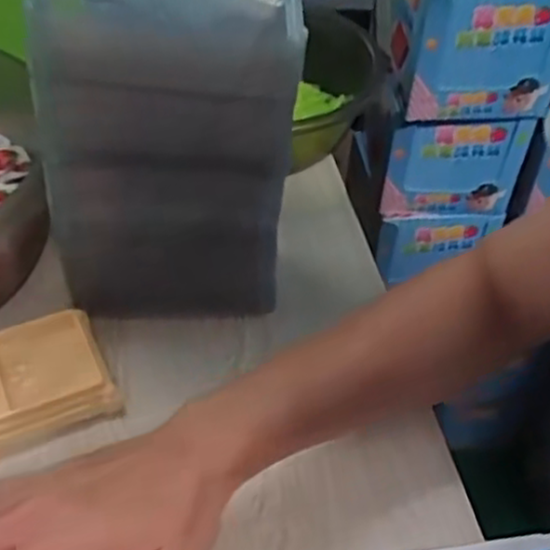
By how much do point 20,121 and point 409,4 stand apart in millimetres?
372

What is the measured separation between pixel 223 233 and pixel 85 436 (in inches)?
6.20

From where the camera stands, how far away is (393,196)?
81.1cm

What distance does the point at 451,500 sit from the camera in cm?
44.5

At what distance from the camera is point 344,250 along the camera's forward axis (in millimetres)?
613

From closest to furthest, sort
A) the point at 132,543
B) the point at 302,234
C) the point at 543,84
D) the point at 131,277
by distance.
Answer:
the point at 132,543
the point at 131,277
the point at 302,234
the point at 543,84

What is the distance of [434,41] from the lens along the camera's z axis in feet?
2.212

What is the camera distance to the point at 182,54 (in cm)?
42.5

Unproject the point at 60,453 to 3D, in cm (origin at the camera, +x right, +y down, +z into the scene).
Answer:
(-13.5, 11.3, 47.9)

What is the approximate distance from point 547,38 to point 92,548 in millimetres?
602

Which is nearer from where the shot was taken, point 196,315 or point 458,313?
point 458,313

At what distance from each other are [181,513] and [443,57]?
1.668 ft

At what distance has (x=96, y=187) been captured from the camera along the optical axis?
1.517 feet

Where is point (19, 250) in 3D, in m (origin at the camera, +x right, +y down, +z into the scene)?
(-0.177, -0.017, 0.532)

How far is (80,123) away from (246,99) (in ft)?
0.311

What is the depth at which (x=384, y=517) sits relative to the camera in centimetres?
44.0

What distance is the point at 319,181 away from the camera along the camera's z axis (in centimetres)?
65.7

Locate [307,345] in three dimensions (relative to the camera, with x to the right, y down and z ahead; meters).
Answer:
(0.018, 0.039, 0.413)

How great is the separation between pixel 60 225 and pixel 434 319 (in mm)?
243

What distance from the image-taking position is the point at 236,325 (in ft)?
1.781

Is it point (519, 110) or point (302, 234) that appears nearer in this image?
point (302, 234)

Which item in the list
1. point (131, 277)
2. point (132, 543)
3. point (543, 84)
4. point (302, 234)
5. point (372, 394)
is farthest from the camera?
point (543, 84)

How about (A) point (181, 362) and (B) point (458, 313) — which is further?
(A) point (181, 362)
